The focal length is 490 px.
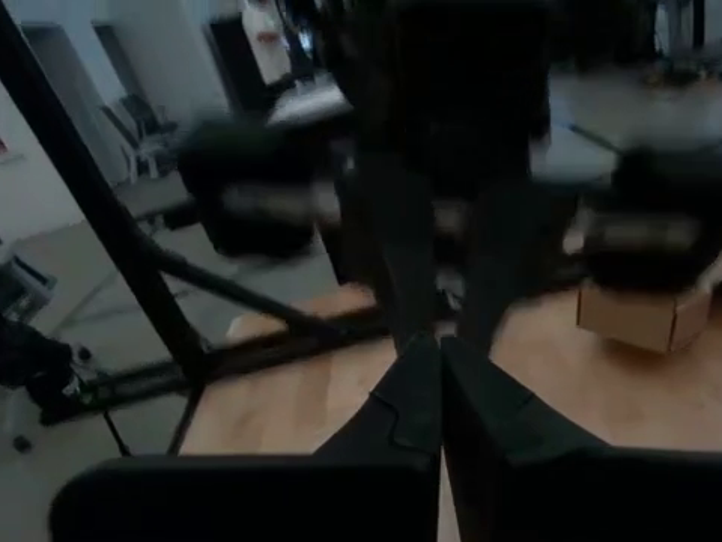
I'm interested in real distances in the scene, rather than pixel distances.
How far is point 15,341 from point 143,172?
12.295 feet

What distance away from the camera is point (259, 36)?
139.56 inches

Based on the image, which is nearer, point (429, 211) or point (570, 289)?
point (429, 211)

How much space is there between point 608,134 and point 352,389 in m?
3.126

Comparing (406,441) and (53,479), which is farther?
(53,479)

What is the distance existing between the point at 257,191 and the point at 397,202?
5.7cm

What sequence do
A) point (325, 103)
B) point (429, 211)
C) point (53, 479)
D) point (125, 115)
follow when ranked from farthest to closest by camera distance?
point (125, 115)
point (53, 479)
point (325, 103)
point (429, 211)

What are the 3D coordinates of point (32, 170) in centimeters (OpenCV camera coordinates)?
(-306.3, -93.4, 469.9)

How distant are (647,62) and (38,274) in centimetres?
460.1

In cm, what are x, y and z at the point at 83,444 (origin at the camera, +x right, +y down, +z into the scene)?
(-103.9, 65.2, 187.3)

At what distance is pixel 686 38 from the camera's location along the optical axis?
12.236ft

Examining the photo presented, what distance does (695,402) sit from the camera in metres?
0.462

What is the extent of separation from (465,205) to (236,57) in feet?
13.902

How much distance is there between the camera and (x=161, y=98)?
5.012 m

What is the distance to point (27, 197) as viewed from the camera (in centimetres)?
476.9

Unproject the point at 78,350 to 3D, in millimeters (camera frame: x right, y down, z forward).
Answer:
(-1502, 422, 2672)

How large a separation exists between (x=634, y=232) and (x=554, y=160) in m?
3.168

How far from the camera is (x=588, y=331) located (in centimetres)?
59.4

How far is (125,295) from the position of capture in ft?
10.421

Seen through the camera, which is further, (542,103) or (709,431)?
(709,431)

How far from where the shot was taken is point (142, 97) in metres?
4.992

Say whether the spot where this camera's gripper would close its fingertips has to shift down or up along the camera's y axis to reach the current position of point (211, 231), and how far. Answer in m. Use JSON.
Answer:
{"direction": "up", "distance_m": 0.034}

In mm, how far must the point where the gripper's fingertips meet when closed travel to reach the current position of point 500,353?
538

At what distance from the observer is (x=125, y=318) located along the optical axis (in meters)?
2.869

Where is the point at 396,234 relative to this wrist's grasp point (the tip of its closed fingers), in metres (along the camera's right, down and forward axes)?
(-0.005, -0.031, 0.045)

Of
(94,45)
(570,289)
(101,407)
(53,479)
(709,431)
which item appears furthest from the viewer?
(94,45)

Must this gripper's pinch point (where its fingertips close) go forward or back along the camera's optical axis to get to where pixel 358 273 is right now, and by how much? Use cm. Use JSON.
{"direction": "forward", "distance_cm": 7.2}
